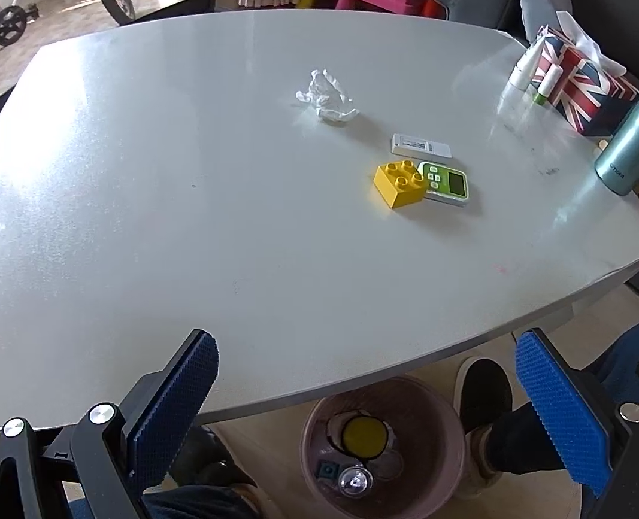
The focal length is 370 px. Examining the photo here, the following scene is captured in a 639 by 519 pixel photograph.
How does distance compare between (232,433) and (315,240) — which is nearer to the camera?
(315,240)

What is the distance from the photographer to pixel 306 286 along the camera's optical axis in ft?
0.800

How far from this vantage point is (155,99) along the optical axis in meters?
0.330

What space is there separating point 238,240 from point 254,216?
0.078 feet

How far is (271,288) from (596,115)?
486 mm

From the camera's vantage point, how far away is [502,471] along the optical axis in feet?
1.463

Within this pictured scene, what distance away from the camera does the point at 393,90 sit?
15.09 inches

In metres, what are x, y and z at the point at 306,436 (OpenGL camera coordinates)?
(-0.020, -0.208, -0.400)

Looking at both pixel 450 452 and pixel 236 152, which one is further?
pixel 450 452

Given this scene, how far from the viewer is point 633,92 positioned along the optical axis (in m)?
0.345

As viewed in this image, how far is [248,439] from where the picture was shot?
57.7cm

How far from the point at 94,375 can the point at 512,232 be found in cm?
34.1

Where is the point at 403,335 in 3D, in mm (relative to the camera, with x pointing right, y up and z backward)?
(54, -50, -232)

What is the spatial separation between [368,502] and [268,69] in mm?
640

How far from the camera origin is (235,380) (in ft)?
0.676

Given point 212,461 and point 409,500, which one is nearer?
point 409,500

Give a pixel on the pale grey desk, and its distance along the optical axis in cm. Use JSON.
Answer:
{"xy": [184, 248], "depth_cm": 24.7}

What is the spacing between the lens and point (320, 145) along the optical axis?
31.7cm
